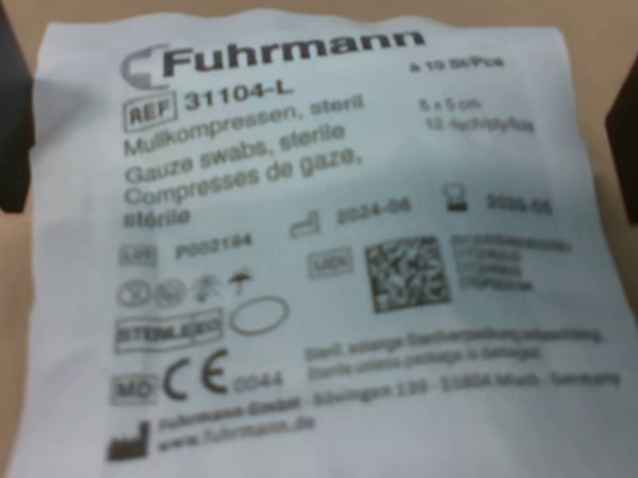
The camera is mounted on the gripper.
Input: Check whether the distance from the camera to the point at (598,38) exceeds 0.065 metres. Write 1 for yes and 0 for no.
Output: 1
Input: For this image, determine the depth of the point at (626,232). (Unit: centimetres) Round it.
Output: 12 centimetres.
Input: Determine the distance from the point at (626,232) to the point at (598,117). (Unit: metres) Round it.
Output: 0.02 metres.
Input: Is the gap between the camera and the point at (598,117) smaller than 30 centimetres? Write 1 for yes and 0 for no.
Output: 1
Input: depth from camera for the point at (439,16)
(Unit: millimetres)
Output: 144 millimetres.
